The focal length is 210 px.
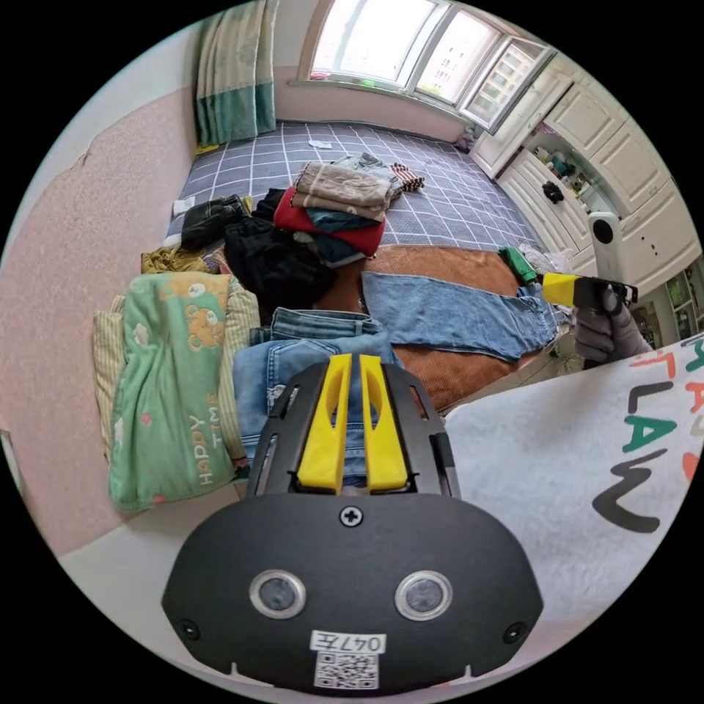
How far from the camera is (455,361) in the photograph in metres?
1.105

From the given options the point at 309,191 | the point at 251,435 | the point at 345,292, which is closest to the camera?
the point at 251,435

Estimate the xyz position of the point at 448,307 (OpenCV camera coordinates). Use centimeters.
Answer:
(58.4, -31.8, 118.5)

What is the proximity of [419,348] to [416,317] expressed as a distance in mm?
171

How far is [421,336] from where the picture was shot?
1.053 metres

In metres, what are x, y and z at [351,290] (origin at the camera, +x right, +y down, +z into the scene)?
(-0.014, -0.359, 1.044)

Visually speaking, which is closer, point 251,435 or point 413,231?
point 251,435

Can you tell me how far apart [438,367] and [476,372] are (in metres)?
0.295

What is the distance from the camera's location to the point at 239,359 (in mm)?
487

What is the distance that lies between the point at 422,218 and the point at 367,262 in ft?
2.505

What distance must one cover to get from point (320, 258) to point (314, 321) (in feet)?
1.553

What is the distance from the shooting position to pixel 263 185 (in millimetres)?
1060

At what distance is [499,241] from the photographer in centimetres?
162.3

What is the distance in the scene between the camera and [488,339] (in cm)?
122.1

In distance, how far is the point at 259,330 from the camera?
0.601 metres

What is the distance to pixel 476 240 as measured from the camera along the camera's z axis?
1500mm

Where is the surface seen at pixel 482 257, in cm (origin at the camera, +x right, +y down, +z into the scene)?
(111.6, -88.5, 146.3)

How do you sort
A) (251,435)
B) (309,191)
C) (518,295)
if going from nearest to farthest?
(251,435) < (309,191) < (518,295)

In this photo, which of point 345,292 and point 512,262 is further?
point 512,262

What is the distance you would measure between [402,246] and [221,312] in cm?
113.9

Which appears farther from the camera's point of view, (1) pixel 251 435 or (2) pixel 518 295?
(2) pixel 518 295

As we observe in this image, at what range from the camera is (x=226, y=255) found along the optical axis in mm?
765

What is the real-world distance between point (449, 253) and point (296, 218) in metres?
1.114
